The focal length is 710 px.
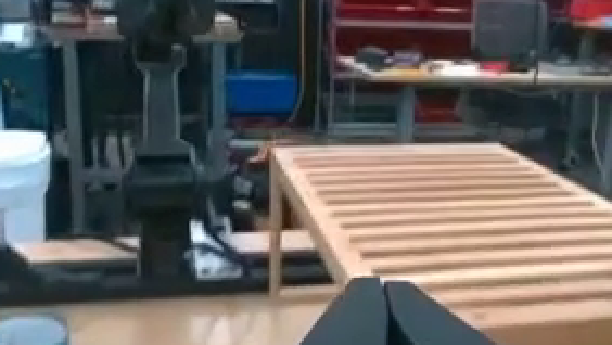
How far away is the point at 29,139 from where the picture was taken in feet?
7.549

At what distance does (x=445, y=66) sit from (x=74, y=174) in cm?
209.6

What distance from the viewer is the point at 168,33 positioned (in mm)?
510

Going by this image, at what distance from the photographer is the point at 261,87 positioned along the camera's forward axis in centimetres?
440.7

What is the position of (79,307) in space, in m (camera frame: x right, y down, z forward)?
(-0.237, 0.141, 0.735)

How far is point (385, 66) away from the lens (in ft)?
12.776

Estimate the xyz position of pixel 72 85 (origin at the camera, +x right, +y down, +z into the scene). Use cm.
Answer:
(-92.0, -34.2, 278.7)

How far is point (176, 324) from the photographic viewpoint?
0.704m

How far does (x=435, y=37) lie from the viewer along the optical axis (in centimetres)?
492.3

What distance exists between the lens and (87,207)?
9.641ft

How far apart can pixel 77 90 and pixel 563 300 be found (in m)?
2.665

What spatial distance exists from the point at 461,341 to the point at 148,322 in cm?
66.3

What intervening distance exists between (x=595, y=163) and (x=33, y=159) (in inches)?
122.37

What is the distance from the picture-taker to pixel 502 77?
12.066ft

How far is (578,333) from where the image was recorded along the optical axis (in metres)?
0.376

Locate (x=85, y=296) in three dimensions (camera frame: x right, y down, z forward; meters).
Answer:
(-0.233, 0.131, 0.745)

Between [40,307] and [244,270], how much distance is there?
0.219 meters
